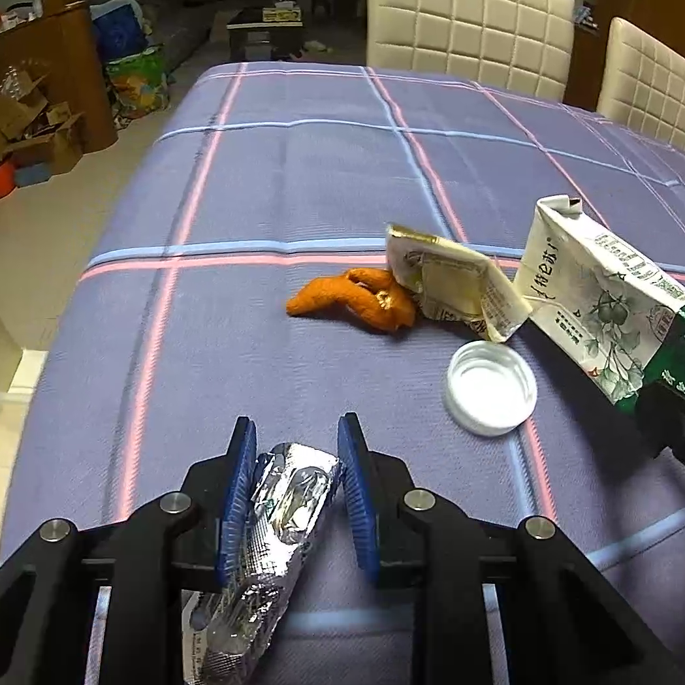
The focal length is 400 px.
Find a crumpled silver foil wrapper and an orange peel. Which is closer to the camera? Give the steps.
Crumpled silver foil wrapper: pixel (277, 522), depth ≈ 10.3 cm
Orange peel: pixel (356, 306), depth ≈ 17.0 cm
Compare the depths: 10.3 < 17.0
Answer: crumpled silver foil wrapper
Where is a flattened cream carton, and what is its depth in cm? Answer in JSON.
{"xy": [454, 280], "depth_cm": 15.7}
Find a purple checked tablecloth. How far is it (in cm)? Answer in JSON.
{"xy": [297, 175], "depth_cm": 25.7}
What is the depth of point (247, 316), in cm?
18.2
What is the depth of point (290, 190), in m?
0.245
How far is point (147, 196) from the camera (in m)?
0.246
